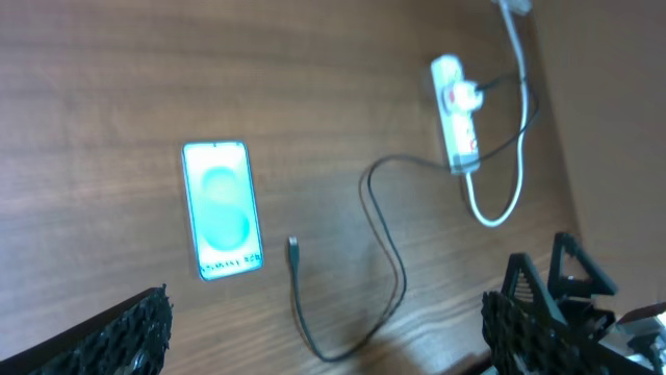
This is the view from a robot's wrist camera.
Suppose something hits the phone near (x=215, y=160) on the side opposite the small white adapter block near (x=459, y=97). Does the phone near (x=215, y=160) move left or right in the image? right
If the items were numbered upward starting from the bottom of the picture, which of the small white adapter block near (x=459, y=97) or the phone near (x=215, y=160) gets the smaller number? the phone
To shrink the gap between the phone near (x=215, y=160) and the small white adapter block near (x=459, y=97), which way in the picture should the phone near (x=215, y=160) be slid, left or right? right
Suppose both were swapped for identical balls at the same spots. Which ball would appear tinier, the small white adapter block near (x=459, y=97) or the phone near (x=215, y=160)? the small white adapter block
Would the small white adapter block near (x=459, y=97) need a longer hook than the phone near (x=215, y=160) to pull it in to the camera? yes
